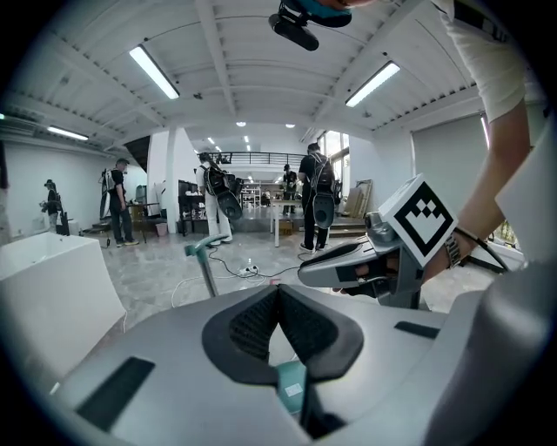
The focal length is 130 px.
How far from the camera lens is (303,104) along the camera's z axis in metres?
2.248

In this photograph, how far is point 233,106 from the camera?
217.1 centimetres

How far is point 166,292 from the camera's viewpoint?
3.205ft

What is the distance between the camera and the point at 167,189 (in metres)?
2.604

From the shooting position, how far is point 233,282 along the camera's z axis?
1311 millimetres

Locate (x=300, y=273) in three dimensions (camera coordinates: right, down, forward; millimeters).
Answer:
(29, 69, 168)

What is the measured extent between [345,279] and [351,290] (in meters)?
0.049

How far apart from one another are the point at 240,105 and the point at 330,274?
340.3 centimetres

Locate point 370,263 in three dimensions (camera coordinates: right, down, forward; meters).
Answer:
(0.103, 0.046, 0.128)

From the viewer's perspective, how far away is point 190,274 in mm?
1385

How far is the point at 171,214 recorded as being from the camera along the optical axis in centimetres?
271.5

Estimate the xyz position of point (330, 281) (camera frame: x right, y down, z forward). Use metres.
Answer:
(0.063, 0.073, 0.147)

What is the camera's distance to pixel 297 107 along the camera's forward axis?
2.344 m

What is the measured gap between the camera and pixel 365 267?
0.129 m
